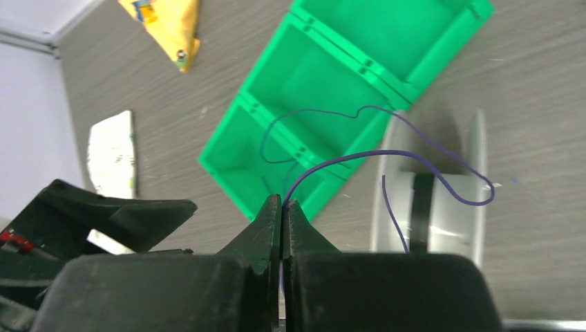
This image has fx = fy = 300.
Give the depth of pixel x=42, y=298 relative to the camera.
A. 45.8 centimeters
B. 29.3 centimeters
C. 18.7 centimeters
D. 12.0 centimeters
C
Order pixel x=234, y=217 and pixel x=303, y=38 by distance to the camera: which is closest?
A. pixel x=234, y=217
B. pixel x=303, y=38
B
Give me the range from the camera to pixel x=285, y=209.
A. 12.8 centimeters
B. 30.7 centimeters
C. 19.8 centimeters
A
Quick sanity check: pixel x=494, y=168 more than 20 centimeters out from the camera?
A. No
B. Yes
B
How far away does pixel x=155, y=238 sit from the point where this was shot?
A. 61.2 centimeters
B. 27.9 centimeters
B
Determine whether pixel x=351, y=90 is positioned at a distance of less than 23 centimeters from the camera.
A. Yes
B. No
B
